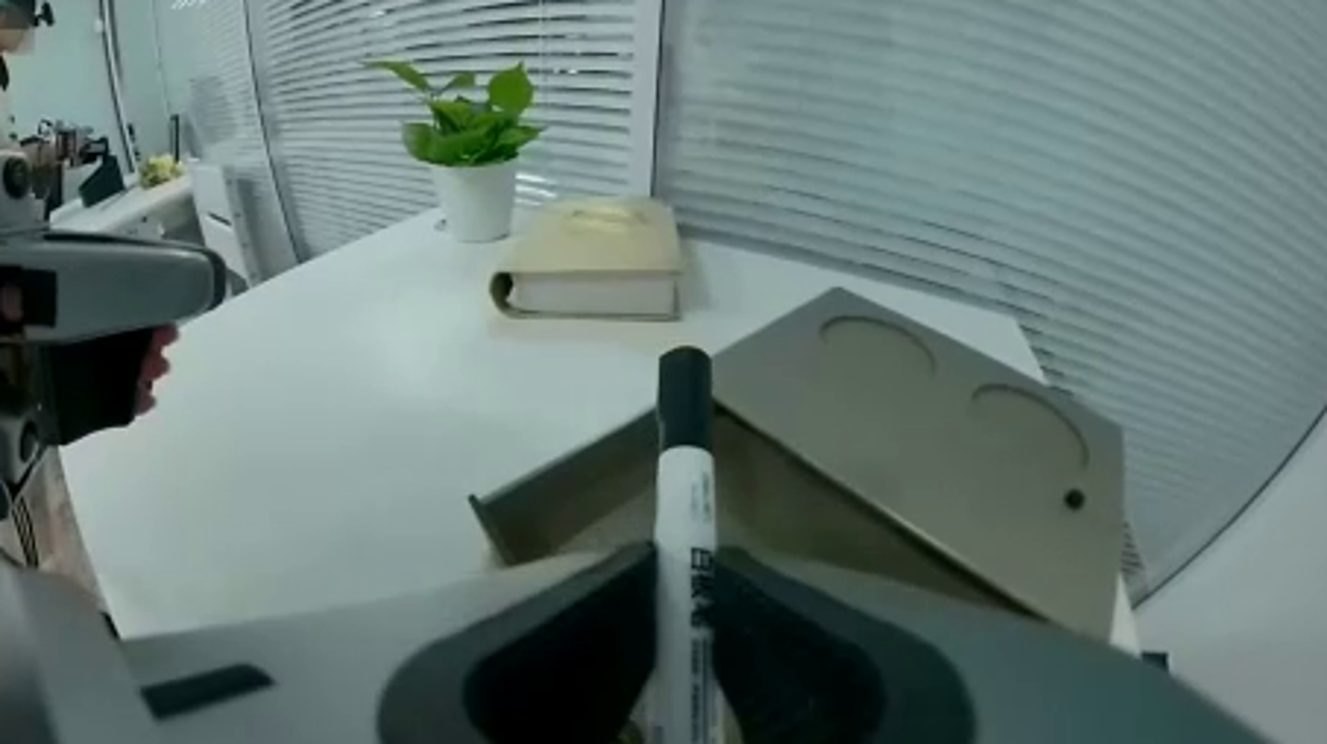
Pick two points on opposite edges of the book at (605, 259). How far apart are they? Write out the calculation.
Actual span ≈ 14.6 cm
Edge pixels: (508, 259), (681, 259)
Span in the image = 681 - 508 = 173 px
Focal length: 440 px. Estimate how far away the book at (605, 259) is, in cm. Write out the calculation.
Depth = focal length · actual span / span in the image = 440 · 14.6 / 173 = 37.1 cm
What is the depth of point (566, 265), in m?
0.348
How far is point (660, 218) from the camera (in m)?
0.458
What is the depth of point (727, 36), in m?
0.422
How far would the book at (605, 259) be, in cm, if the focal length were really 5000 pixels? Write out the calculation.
Depth = focal length · actual span / span in the image = 5000 · 14.6 / 173 = 422.0 cm
